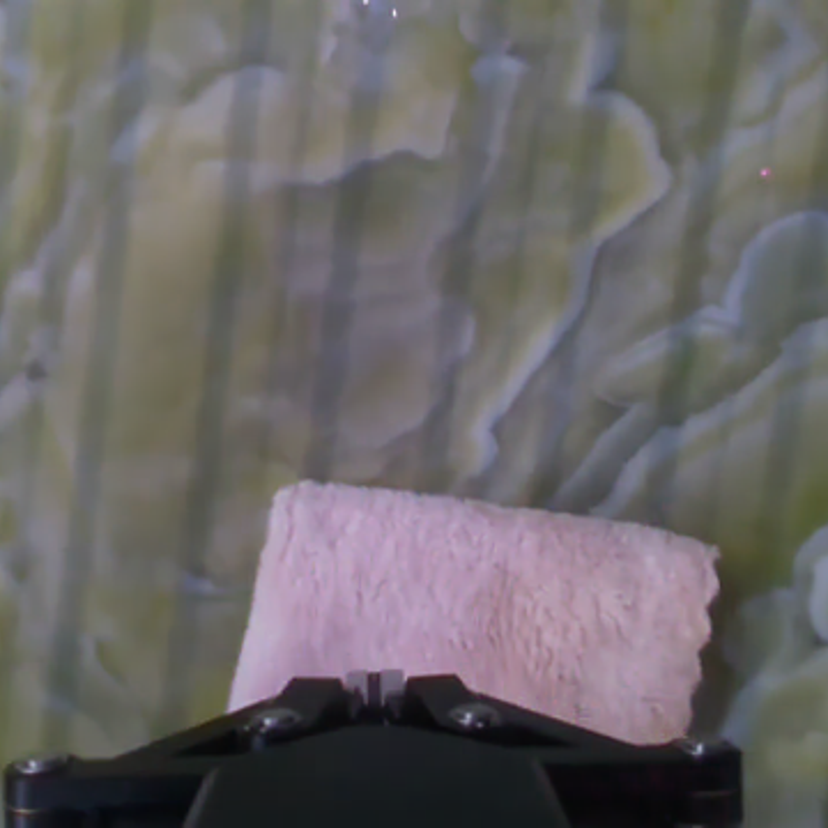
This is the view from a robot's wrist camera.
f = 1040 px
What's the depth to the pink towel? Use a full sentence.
The photo places the pink towel at a depth of 12 inches.
